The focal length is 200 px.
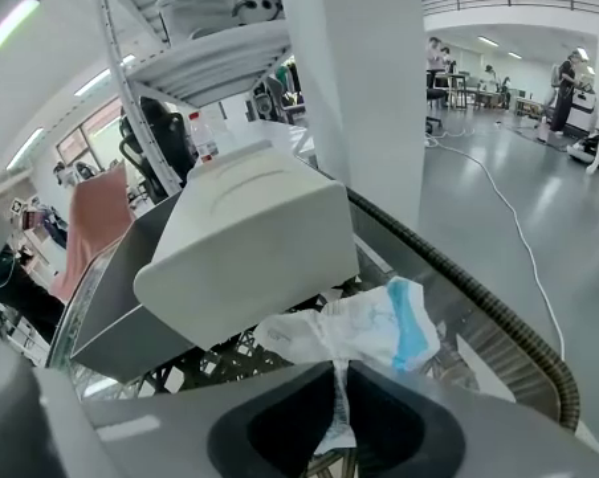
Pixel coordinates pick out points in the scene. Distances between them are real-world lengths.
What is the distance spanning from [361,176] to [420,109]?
0.24m

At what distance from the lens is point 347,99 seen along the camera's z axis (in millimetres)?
365

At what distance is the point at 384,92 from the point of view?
36.8 centimetres

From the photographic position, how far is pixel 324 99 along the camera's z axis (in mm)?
415

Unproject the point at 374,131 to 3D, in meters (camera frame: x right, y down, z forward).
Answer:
(0.158, -0.248, 0.414)

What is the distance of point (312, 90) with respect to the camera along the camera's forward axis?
44.3cm

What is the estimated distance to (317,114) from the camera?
0.47 m

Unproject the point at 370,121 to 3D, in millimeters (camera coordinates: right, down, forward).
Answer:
(144, -263, 398)

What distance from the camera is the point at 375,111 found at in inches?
15.35

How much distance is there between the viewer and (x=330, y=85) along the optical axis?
36.5 cm

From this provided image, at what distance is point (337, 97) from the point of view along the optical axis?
1.197 ft
